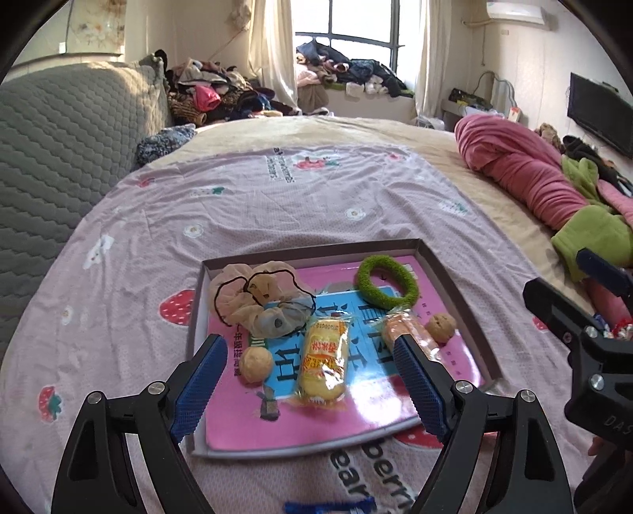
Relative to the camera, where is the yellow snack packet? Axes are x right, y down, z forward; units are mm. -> (8, 80, 204)
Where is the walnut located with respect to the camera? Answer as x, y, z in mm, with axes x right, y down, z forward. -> (-50, 83, 203)
